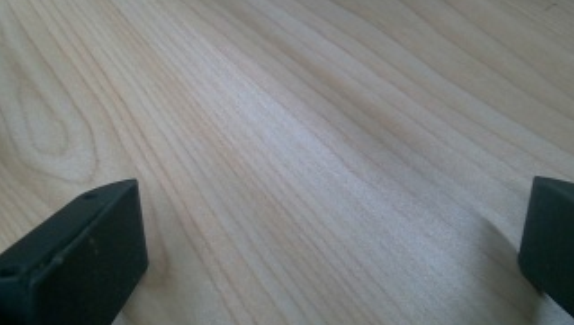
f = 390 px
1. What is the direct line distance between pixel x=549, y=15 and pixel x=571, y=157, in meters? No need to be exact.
0.06 m
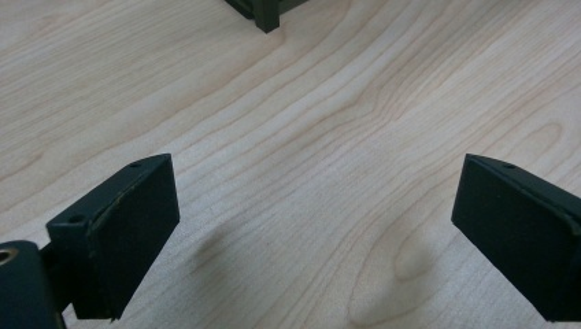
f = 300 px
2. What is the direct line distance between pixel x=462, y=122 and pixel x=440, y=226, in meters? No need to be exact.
0.05 m
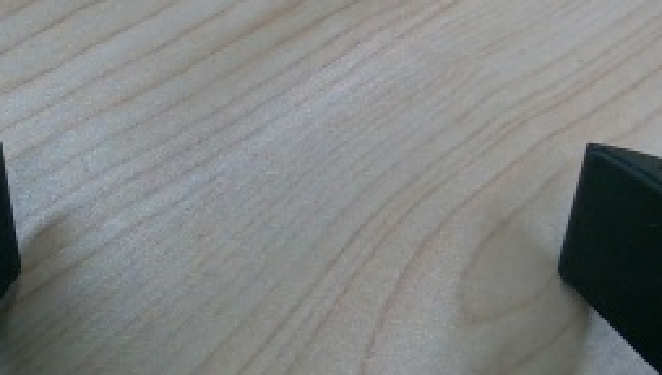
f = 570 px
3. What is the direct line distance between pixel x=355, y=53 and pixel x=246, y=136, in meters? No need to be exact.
0.02 m
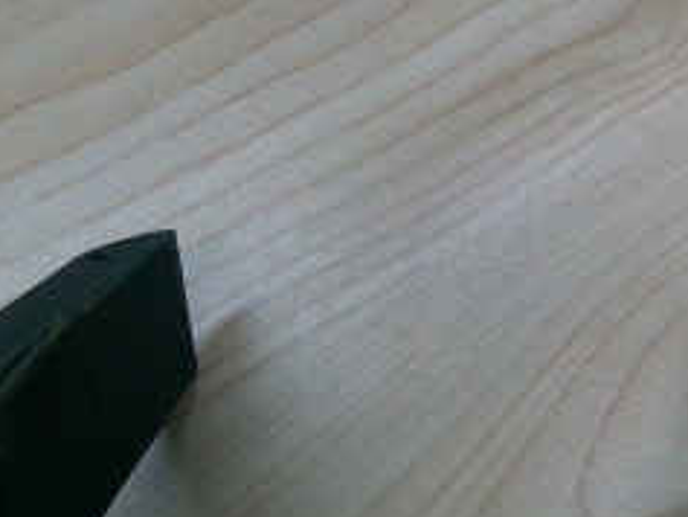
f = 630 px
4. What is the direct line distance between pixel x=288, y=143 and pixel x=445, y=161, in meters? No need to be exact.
0.02 m
